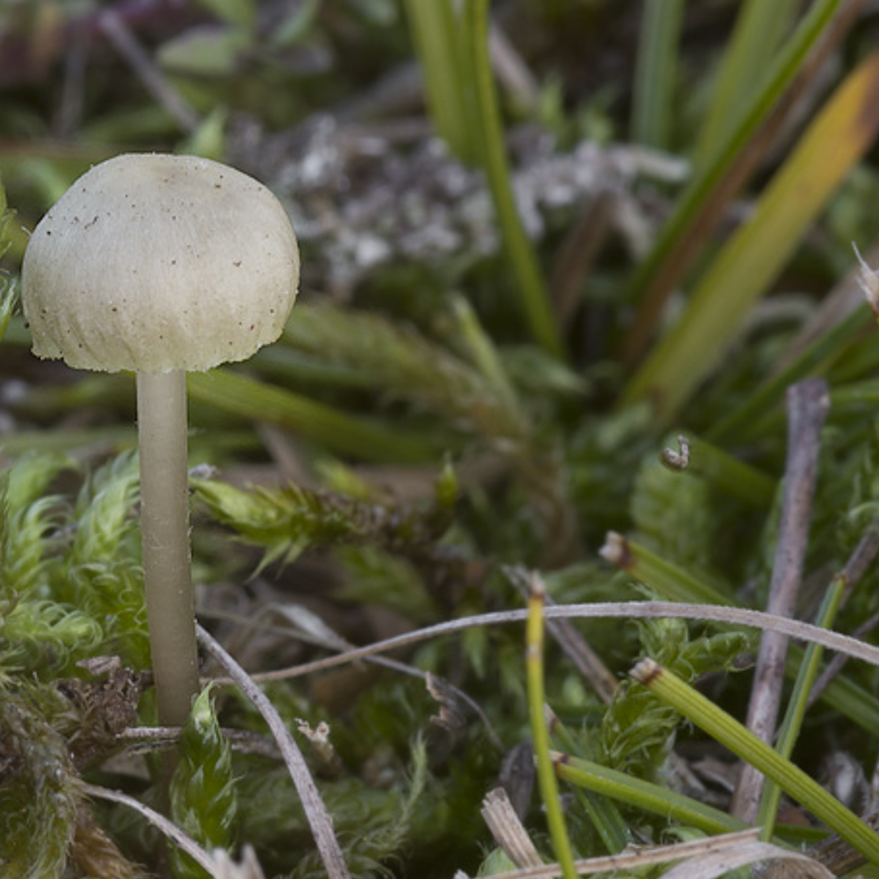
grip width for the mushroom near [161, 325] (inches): 0.4
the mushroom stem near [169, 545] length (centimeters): 1.6
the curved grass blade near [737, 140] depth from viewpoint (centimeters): 10.9
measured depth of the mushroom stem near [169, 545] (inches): 3.5
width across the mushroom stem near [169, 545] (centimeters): 0.2
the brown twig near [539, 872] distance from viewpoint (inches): 3.2
